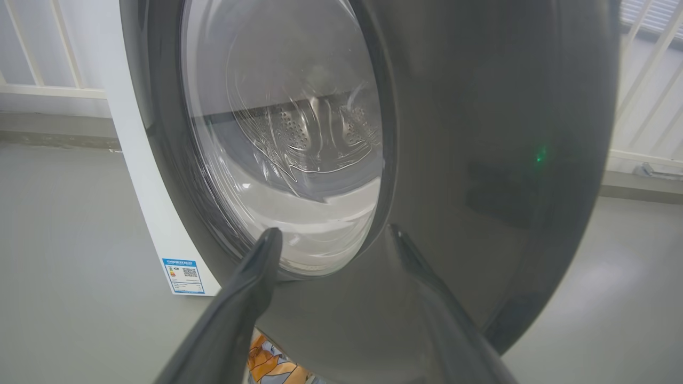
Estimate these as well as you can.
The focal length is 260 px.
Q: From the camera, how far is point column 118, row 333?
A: 51.2 centimetres
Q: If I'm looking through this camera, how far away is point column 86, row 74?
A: 101.0 centimetres
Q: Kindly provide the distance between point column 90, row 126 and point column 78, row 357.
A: 105.9 centimetres
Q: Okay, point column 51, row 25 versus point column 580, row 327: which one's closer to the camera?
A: point column 580, row 327
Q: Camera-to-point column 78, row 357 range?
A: 46.3 centimetres
